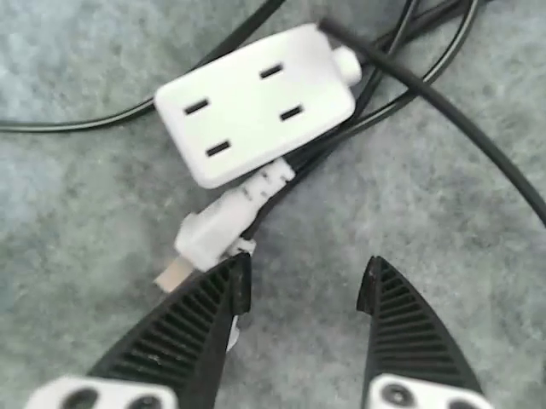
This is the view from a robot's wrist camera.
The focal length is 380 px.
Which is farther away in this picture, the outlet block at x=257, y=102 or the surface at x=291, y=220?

The surface at x=291, y=220.

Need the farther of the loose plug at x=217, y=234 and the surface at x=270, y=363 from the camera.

The surface at x=270, y=363.

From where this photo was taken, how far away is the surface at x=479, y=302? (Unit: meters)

0.133 m.

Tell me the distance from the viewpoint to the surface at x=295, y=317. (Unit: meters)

0.134 m.

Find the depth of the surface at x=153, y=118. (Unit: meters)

0.122 m.

